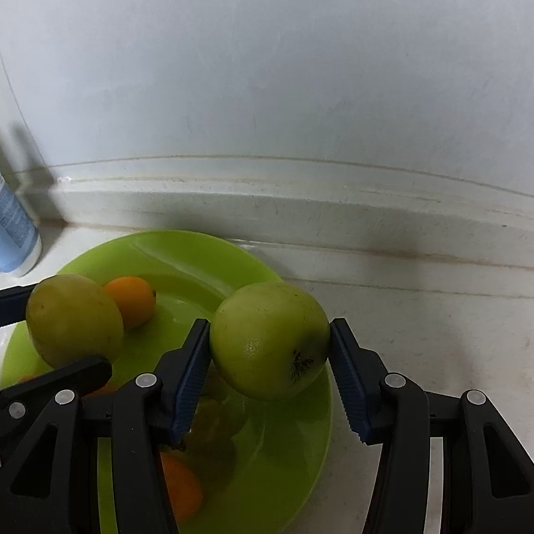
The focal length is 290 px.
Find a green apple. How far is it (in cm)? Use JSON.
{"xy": [269, 335], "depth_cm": 9.5}
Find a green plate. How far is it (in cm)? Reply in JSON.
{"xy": [274, 462], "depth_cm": 10.5}
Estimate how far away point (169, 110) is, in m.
0.158
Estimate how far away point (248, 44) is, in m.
0.121
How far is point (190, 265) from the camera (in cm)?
18.2
